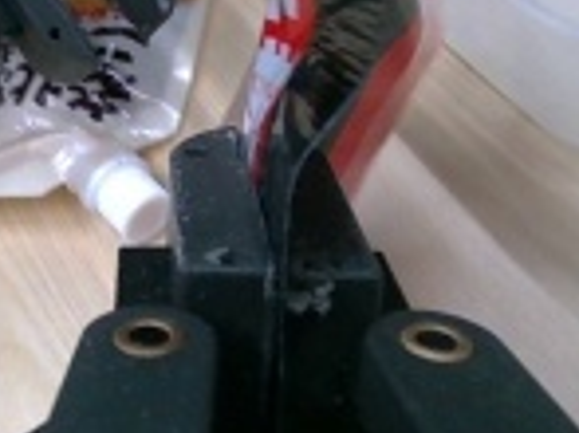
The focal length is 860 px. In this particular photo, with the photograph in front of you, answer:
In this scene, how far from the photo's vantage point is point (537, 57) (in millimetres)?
209

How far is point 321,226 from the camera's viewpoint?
85 mm

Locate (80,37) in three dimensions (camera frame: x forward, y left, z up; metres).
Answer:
(0.198, 0.050, 0.043)

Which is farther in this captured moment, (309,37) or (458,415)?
(309,37)

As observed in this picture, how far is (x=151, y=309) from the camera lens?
0.074 meters

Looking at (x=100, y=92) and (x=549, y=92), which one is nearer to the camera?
(x=549, y=92)

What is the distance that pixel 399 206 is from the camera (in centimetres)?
23.2

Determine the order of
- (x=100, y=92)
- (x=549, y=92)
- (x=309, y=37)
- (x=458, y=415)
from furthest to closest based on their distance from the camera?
(x=100, y=92) > (x=549, y=92) > (x=309, y=37) > (x=458, y=415)

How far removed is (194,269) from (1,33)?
0.147 metres

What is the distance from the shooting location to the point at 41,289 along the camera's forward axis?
233 millimetres

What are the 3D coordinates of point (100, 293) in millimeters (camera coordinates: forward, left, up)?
(229, 51, -21)

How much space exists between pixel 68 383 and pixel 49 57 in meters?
0.148

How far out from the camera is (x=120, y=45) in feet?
0.858

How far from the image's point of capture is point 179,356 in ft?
0.225

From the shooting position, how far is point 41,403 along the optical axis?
0.212 meters

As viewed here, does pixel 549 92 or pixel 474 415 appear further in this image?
pixel 549 92

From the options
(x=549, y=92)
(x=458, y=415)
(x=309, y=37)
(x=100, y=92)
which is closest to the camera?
(x=458, y=415)

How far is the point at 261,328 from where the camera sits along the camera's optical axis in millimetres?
78

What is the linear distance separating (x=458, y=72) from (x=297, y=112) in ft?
0.560

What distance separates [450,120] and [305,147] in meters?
0.158

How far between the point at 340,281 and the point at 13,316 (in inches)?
6.80

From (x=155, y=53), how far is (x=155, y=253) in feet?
0.609

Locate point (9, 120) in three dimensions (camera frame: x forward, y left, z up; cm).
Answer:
(24.9, 8.5, 2.9)
